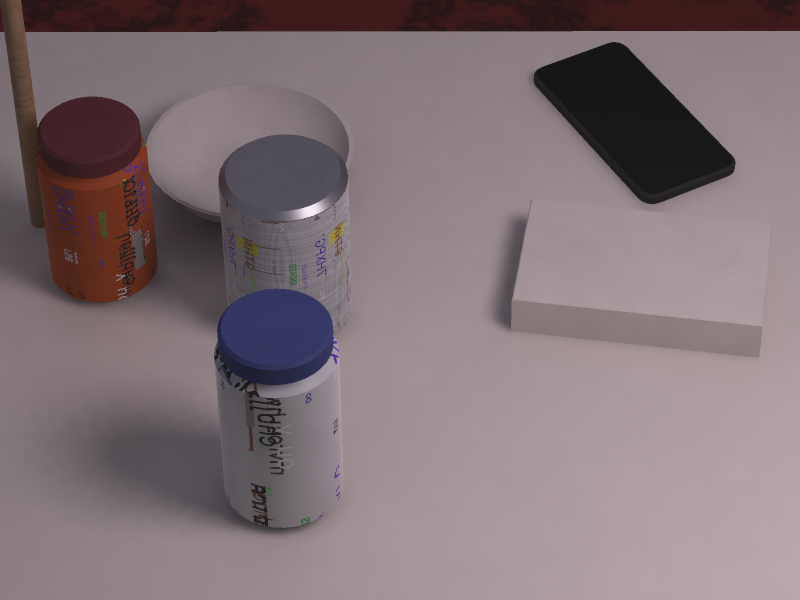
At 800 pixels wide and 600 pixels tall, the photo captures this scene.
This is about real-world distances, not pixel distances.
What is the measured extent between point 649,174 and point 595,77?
99 millimetres

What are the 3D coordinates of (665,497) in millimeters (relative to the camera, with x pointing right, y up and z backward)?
(148, -110, -1531)

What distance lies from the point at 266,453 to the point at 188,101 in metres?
0.343

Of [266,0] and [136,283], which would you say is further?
[266,0]

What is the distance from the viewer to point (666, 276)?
1.619m

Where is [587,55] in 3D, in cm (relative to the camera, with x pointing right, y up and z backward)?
(12.3, 16.0, -179.7)

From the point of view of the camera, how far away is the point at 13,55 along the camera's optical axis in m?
1.599

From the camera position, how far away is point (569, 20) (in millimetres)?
2955

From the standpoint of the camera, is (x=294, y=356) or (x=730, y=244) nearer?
(x=294, y=356)

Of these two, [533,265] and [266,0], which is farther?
[266,0]

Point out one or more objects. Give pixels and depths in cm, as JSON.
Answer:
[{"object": "jar", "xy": [279, 408], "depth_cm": 144.3}, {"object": "can", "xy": [287, 221], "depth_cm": 154.0}]

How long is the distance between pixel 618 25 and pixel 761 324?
4.571 ft

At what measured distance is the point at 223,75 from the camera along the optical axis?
179.9cm

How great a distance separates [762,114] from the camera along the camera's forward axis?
1.766 metres

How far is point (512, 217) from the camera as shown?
1697 millimetres

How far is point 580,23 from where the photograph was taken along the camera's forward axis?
2.951m

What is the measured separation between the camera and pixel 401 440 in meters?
1.564

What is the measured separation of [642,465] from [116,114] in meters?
0.365
